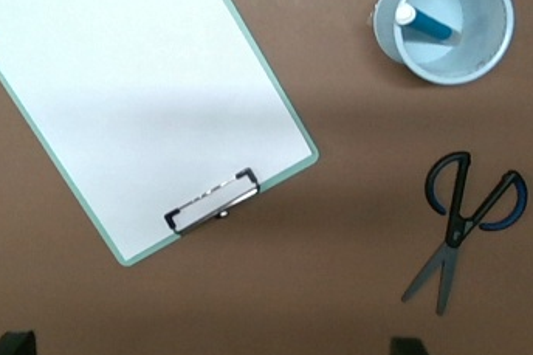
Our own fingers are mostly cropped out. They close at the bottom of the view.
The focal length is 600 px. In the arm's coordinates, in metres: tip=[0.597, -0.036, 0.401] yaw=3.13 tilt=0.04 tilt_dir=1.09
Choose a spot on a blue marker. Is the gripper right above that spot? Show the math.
Blue marker: pixel (411, 17)
Going straight down, the gripper lands at: (249, 132)
Error right in the picture ≈ 0.119 m
Error up in the picture ≈ 0.099 m
Picture right, in the arm's axes = (cos(yaw), sin(yaw)) = (cos(3.13), sin(3.13)) = (-1.000, 0.012)
Picture up, in the arm's axes = (-sin(yaw), cos(yaw)) = (-0.012, -1.000)
Move = error right × picture right + error up × picture up = 0.119 × (-1.000, 0.012) + 0.099 × (-0.012, -1.000) = (-0.120, -0.098) m
New position = tip + move = (0.597, -0.036) + (-0.120, -0.098) = (0.477, -0.134) m
Length of the move = √((-0.120)² + (-0.098)²) = 0.155 m
Lined up (within 0.02 m)? 0.155 ≥ 0.02, so no
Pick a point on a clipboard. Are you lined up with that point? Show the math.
Clipboard: pixel (104, 20)
Going straight down, the gripper lands at: (249, 132)
Error right in the picture ≈ -0.130 m
Error up in the picture ≈ 0.104 m
Picture right, in the arm's axes = (cos(yaw), sin(yaw)) = (cos(3.13), sin(3.13)) = (-1.000, 0.012)
Picture up, in the arm's axes = (-sin(yaw), cos(yaw)) = (-0.012, -1.000)
Move = error right × picture right + error up × picture up = -0.130 × (-1.000, 0.012) + 0.104 × (-0.012, -1.000) = (0.129, -0.106) m
New position = tip + move = (0.597, -0.036) + (0.129, -0.106) = (0.726, -0.142) m
Length of the move = √(0.129² + (-0.106)²) = 0.167 m
Lined up (within 0.02 m)? 0.167 ≥ 0.02, so no
